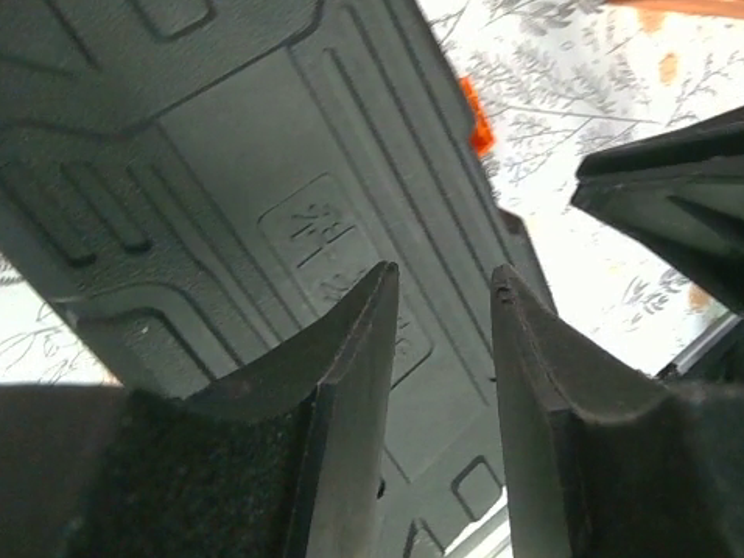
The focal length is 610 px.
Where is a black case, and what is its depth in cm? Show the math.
Location: (212, 113)
Endpoints: (103, 359), (440, 51)
Size in the image = sqrt((440 - 103)^2 + (359 - 51)^2) = 457 px
True size ≈ 13.4 cm
Depth = focal length * true size / size in the image = 610 * 13.4 / 457 = 17.9 cm
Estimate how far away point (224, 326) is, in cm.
17.4
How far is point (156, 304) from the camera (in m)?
0.163
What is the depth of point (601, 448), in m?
0.046
